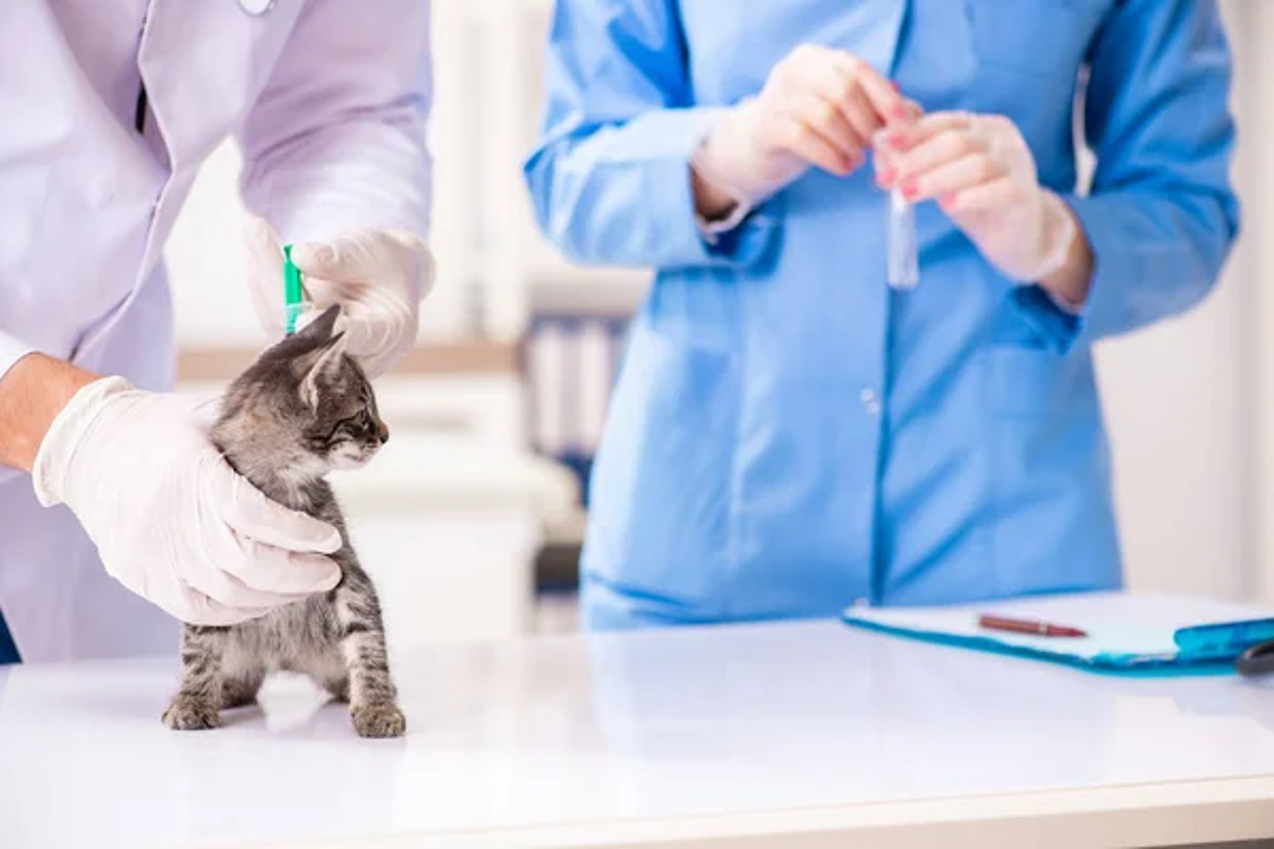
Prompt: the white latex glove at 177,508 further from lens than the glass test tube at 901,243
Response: no

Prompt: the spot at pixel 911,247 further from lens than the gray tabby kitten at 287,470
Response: yes

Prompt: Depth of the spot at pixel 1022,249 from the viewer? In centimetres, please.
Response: roughly 166.3 centimetres

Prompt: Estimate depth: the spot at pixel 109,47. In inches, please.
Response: roughly 58.7 inches

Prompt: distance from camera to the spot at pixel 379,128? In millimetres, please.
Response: roughly 1613 millimetres

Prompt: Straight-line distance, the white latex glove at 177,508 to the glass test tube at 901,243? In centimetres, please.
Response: roughly 63.0 centimetres

